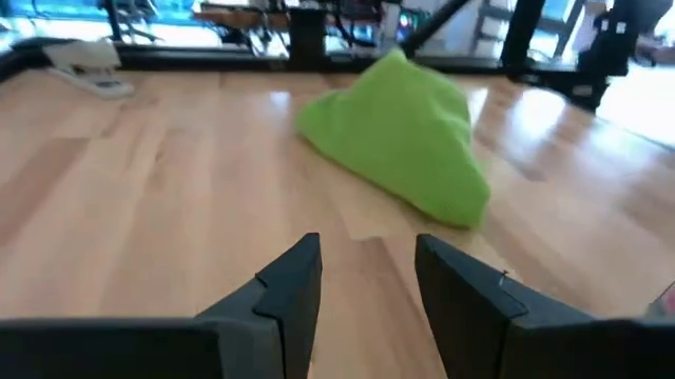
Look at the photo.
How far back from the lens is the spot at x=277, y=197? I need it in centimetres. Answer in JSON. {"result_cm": 24.5}
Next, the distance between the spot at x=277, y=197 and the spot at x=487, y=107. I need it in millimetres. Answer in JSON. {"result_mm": 326}
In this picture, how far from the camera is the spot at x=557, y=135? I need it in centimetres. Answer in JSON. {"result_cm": 37.9}
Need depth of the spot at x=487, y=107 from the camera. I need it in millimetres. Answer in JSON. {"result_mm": 441}
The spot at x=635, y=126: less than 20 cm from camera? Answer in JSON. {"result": false}
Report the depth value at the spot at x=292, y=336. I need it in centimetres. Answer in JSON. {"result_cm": 6.7}
